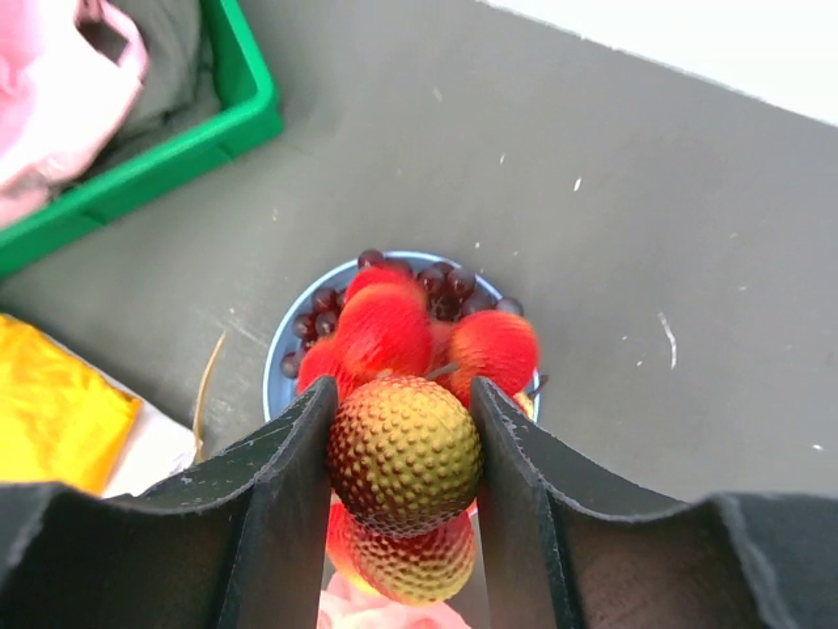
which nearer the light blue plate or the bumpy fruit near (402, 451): bumpy fruit
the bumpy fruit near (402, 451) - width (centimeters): 4
